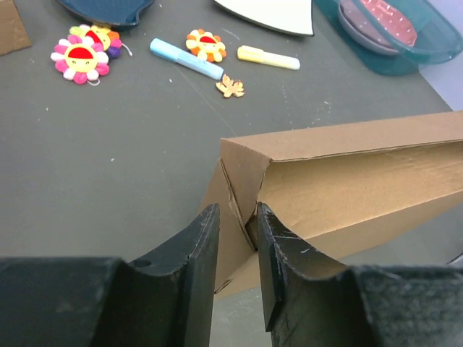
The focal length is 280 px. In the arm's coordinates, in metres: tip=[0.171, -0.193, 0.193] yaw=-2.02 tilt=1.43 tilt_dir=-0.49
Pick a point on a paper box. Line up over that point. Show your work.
Paper box: pixel (349, 186)
Going straight down, the gripper lands at: (220, 233)
Gap right in the image ≈ 0.083 m
Gap up in the image ≈ 0.032 m
Image right, in the arm's axes = (cos(yaw), sin(yaw)) = (cos(-2.02), sin(-2.02)) = (-0.434, -0.901)
Image up, in the arm's axes = (-sin(yaw), cos(yaw)) = (0.901, -0.434)
Move = gap right · image right + gap up · image up = 0.083 · (-0.434, -0.901) + 0.032 · (0.901, -0.434) = (-0.007, -0.089) m
Target = tip + move = (0.171, -0.193) + (-0.007, -0.089) = (0.164, -0.282) m
Distance to move = √((-0.007)² + (-0.089)²) = 0.089 m
Already lined up (within 0.02 m)? 0.089 ≥ 0.02, so no
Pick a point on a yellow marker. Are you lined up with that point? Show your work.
Yellow marker: pixel (248, 53)
Going straight down, the gripper lands at: (220, 233)
Gap right in the image ≈ 0.065 m
Gap up in the image ≈ 0.371 m
Image right, in the arm's axes = (cos(yaw), sin(yaw)) = (cos(-2.02), sin(-2.02)) = (-0.434, -0.901)
Image up, in the arm's axes = (-sin(yaw), cos(yaw)) = (0.901, -0.434)
Move = gap right · image right + gap up · image up = 0.065 · (-0.434, -0.901) + 0.371 · (0.901, -0.434) = (0.306, -0.220) m
Target = tip + move = (0.171, -0.193) + (0.306, -0.220) = (0.477, -0.413) m
Distance to move = √(0.306² + (-0.220)²) = 0.377 m
Lined up (within 0.02 m)? 0.377 ≥ 0.02, so no
